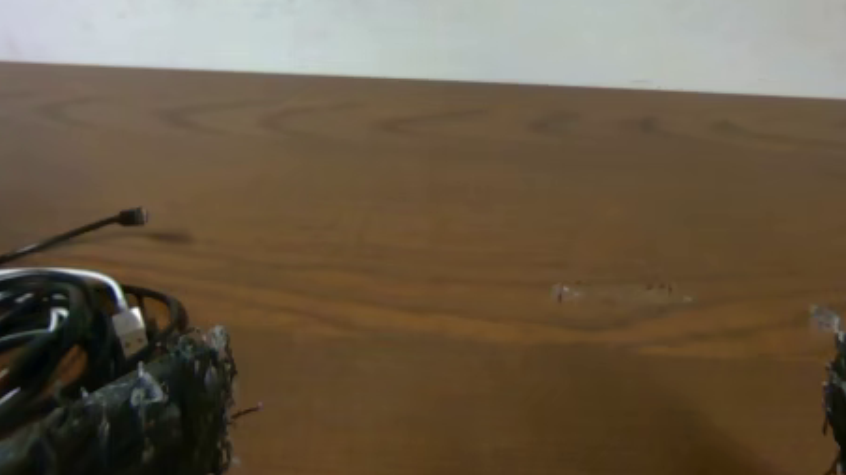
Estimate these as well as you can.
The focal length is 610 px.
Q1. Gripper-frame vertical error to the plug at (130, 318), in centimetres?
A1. 12.5 down

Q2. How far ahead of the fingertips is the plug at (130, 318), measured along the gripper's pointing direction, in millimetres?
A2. 177

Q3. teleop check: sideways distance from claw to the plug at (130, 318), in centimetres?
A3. 19.8 left

